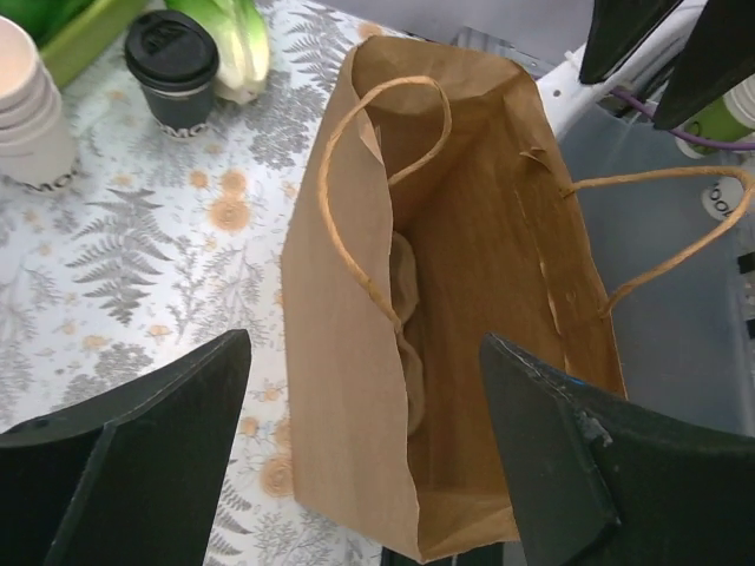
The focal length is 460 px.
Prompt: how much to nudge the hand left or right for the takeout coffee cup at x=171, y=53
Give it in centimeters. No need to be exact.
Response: Left 19 centimeters.

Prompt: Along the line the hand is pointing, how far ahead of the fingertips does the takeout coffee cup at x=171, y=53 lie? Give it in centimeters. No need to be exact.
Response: 38 centimeters.

